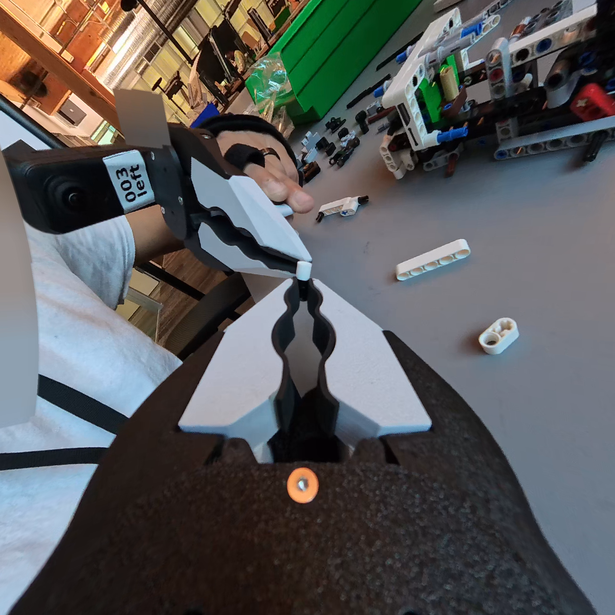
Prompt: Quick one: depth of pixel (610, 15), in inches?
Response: Pixel (610, 15) sits about 3.7 inches away.

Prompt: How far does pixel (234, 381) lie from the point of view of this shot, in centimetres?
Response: It's about 7.6 centimetres away.

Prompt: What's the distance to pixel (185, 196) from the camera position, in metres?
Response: Depth: 0.182 metres.

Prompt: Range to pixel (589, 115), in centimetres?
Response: Roughly 12.6 centimetres from the viewpoint.

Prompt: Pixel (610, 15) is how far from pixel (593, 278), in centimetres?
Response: Just about 9.5 centimetres.

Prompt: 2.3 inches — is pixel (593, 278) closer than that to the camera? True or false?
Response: False.

